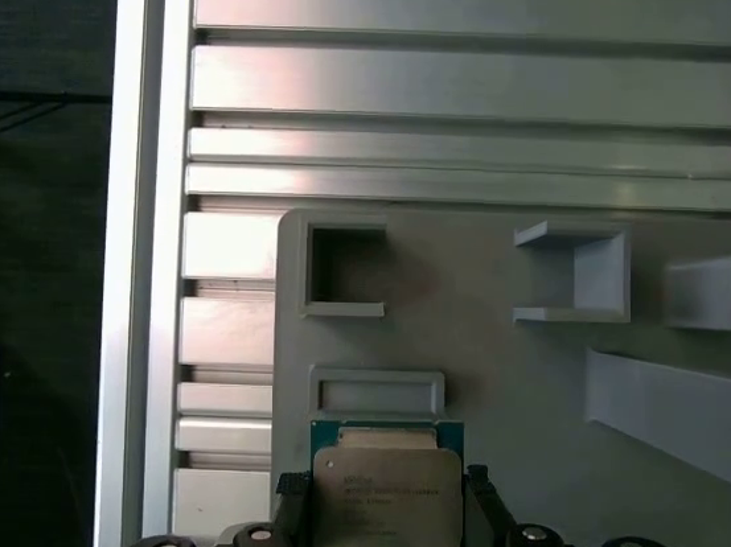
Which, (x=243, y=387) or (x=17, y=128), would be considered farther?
(x=17, y=128)

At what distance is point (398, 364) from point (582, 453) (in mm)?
92

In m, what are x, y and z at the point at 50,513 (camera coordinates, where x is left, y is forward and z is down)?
(0.652, 1.050, 0.497)

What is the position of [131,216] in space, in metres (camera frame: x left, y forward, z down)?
(0.110, 0.243, -0.027)

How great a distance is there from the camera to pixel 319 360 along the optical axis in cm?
23.5

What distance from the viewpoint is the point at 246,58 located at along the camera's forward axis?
0.818ft

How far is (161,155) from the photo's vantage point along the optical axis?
0.246 meters

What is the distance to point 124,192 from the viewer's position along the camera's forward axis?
244mm

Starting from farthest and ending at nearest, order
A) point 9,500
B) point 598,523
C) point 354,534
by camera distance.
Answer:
point 9,500
point 598,523
point 354,534

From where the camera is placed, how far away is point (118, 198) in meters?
0.244

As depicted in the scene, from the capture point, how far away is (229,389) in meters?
0.242

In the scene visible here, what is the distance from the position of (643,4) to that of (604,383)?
180mm

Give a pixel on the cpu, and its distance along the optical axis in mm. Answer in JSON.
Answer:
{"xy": [386, 510], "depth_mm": 147}

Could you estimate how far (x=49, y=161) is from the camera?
1.103m

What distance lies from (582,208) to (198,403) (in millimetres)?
201

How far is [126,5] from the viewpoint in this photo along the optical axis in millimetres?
249

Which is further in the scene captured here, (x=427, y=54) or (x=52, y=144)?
(x=52, y=144)

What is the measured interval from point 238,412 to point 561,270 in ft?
0.532
